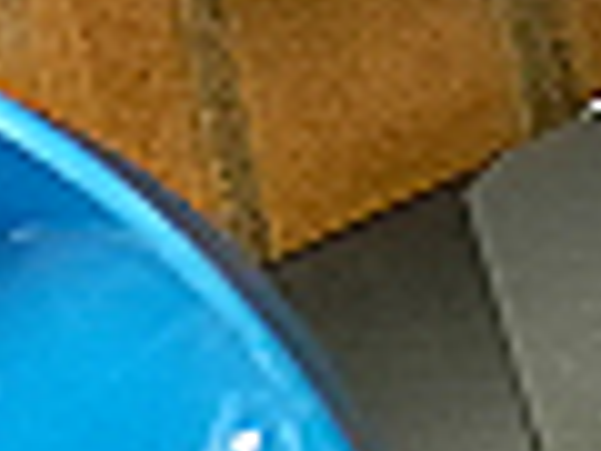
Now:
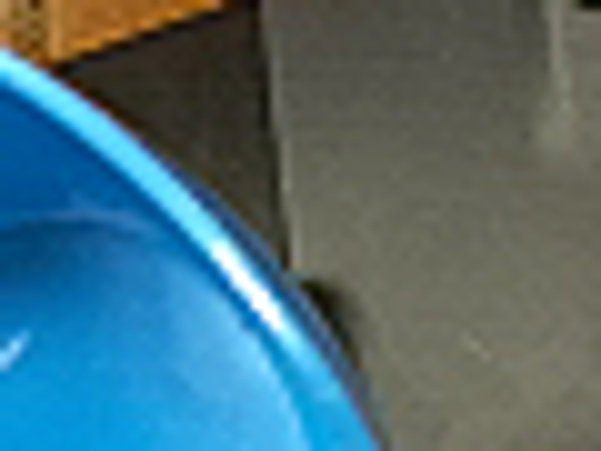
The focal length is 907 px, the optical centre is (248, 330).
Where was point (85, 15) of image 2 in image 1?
[303, 220]
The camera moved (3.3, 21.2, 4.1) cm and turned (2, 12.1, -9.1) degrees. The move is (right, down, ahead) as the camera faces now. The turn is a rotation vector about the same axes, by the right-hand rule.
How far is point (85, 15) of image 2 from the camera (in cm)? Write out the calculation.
In image 1: (303, 220)
Lens distortion: small
Corrected for the turn = (303, 220) rotated by (-2, -12.1, 9.1) degrees = (126, 246)
Disparity in y = 246 − 15 = 231 px
Pixels from centre = 246 − 330 = -84 px
Depth = (focal length × move down − pixels from centre × move ahead) / disparity = (907 × 21.2 − (-84) × 4.1) / 231 = (19228.4 − (-344.4)) / 231 = 19572.8 / 231 = 84.7 cm
